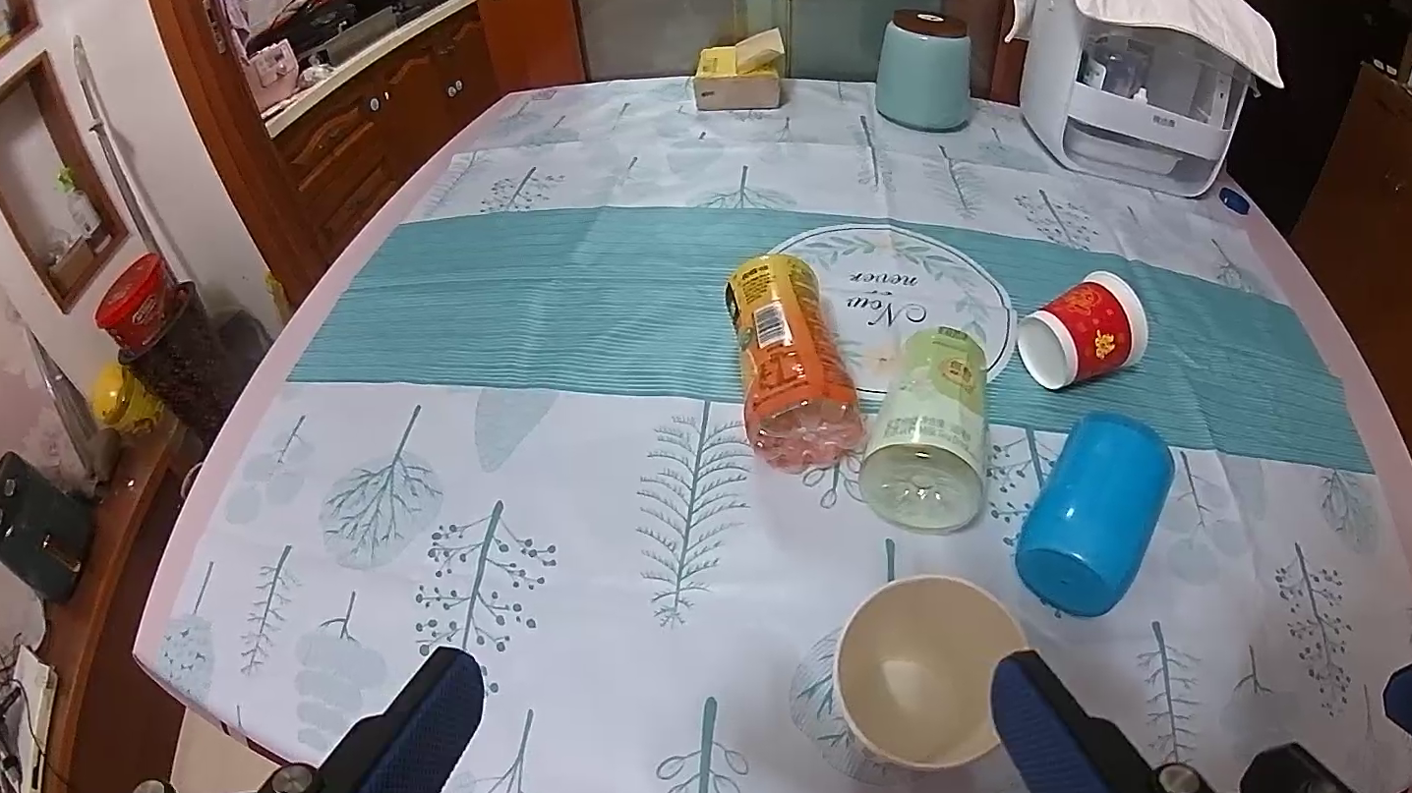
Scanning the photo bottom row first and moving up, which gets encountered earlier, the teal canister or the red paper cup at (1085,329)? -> the red paper cup
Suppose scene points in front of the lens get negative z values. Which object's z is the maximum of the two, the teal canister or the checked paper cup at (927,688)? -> the checked paper cup
